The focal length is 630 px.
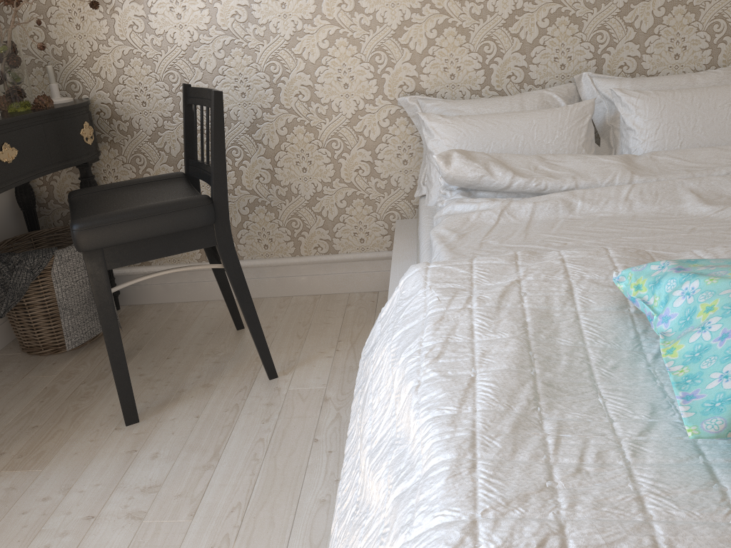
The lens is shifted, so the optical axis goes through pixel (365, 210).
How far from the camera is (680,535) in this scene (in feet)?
1.92

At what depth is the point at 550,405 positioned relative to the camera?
2.59 ft

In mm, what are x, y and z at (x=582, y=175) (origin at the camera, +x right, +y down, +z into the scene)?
(582, -93, 1692)

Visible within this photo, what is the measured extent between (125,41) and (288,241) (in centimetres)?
92

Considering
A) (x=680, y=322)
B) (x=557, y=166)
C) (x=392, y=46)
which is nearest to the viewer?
(x=680, y=322)

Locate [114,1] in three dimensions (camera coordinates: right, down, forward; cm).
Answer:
(-87, -73, 219)

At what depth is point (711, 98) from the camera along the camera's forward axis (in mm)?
1844

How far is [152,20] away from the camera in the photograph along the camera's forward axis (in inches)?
86.6

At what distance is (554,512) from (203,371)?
4.98 feet

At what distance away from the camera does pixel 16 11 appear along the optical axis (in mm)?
2002

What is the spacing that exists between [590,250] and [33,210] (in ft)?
6.85

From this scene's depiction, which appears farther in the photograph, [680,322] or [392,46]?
[392,46]

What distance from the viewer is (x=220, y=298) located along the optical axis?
2.48 m

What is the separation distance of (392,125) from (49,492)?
149 cm

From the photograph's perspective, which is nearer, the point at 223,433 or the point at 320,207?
the point at 223,433

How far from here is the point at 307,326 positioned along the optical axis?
2188 millimetres

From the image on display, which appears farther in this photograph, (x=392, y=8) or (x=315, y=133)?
(x=315, y=133)

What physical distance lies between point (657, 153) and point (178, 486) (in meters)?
1.52

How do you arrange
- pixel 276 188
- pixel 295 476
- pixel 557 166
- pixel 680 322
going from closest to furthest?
pixel 680 322 → pixel 295 476 → pixel 557 166 → pixel 276 188

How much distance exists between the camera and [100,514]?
4.59 feet

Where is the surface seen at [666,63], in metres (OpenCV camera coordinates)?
(1.01, -0.49, 2.11)

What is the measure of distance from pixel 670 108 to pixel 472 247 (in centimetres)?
87

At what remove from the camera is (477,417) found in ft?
2.51
